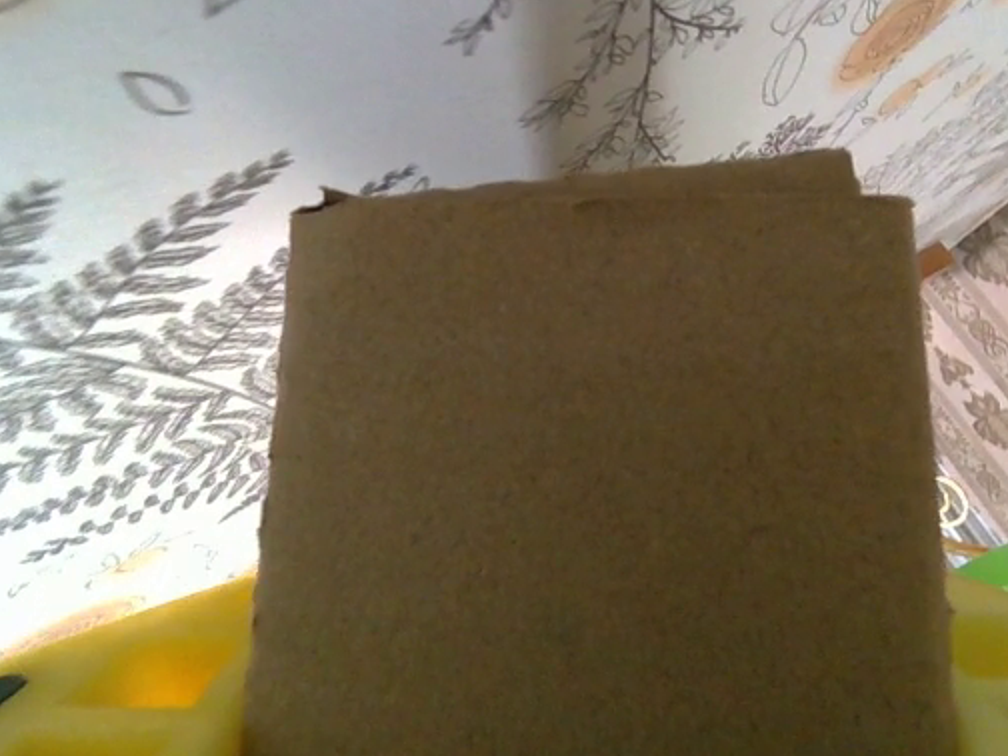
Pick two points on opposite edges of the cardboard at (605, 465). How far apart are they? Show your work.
True size ≈ 4.9 cm
Edge pixels: (273, 465), (933, 465)
Size in pixels = 933 - 273 = 660 px
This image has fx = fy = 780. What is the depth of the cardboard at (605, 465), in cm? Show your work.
Depth = focal length · true size / size in pixels = 780 · 4.9 / 660 = 5.8 cm
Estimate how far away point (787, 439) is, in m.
0.06
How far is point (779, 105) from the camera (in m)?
0.14
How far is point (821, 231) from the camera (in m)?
0.06
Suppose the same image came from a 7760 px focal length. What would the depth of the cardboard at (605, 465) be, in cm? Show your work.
Depth = focal length · true size / size in pixels = 7760 · 4.9 / 660 = 57.6 cm
